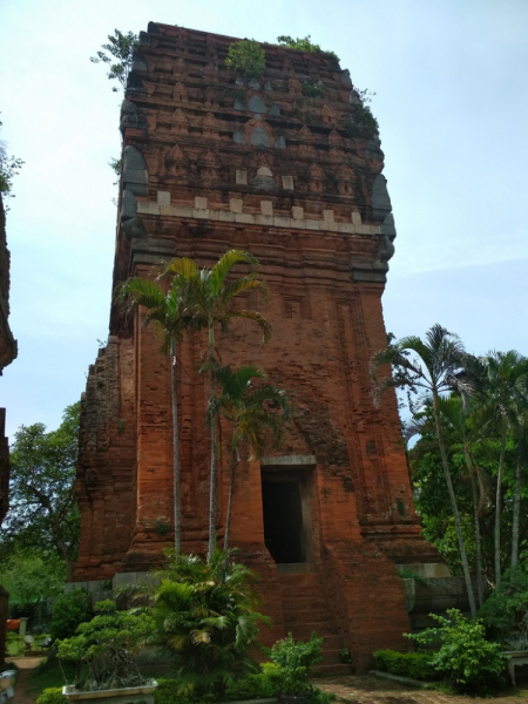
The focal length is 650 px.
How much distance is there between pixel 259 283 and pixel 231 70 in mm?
9010

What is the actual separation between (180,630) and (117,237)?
35.2ft

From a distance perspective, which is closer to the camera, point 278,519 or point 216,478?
point 216,478

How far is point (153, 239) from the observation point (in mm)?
14422

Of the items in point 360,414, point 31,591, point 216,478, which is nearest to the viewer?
point 216,478

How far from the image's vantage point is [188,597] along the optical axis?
817cm

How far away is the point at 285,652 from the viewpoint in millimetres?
8109

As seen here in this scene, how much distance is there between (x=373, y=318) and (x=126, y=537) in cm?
736

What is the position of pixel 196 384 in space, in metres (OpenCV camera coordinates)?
(-1.42, 0.68, 13.59)

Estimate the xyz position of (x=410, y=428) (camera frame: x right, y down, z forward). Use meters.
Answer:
(2.86, 1.51, 12.66)

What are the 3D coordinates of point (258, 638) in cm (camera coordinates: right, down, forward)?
(-8, 456, 1027)

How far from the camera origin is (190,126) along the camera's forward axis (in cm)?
1616

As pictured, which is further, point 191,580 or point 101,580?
point 101,580

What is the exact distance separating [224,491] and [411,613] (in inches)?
158

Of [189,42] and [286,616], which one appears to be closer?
[286,616]

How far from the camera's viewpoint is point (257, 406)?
1084cm

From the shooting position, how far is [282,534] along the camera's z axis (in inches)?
608

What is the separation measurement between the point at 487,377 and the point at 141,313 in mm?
7304

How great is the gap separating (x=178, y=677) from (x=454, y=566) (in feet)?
54.0

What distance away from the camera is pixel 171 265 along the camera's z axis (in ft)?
36.3

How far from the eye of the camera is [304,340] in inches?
565

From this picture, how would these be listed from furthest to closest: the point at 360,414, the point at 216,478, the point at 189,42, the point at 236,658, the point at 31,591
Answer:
the point at 31,591 > the point at 189,42 > the point at 360,414 > the point at 216,478 > the point at 236,658

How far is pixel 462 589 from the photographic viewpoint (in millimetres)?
12039
